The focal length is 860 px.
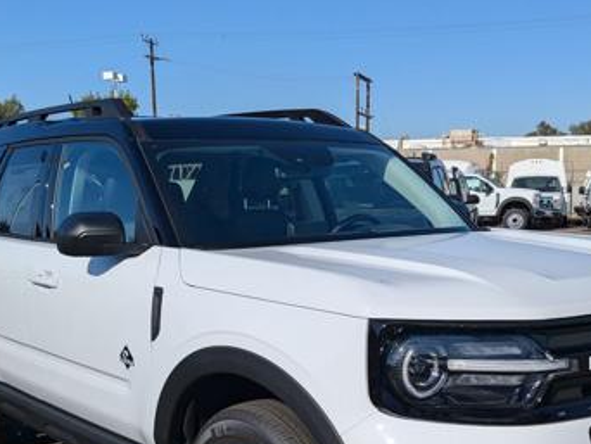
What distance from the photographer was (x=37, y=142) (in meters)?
4.45

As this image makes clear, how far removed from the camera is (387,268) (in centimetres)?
282

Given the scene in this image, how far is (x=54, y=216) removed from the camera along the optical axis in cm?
414

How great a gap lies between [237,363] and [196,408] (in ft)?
1.63

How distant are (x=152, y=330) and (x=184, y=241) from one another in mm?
357

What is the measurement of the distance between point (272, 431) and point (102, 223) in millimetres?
1090

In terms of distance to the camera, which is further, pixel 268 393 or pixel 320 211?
pixel 320 211

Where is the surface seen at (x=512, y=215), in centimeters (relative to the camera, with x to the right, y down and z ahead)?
(696, -20, 2788)

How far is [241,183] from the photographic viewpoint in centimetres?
363

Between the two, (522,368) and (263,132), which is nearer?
(522,368)

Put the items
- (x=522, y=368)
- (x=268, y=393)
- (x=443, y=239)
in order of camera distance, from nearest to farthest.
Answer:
(x=522, y=368) → (x=268, y=393) → (x=443, y=239)

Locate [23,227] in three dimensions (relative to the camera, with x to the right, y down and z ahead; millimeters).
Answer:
(-1392, 27, 4402)

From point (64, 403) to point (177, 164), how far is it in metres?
1.23

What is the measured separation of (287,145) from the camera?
157 inches

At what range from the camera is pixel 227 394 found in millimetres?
3098

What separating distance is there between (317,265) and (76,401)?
1516 mm

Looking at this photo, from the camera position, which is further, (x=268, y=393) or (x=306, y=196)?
(x=306, y=196)

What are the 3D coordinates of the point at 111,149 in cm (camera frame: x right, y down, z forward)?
(-80, -31, 377)

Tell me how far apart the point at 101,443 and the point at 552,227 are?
27.0 meters

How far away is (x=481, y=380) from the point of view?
2.39m

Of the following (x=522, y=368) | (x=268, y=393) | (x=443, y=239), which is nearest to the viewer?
(x=522, y=368)

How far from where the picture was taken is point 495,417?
93.5 inches

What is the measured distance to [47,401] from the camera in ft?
13.2
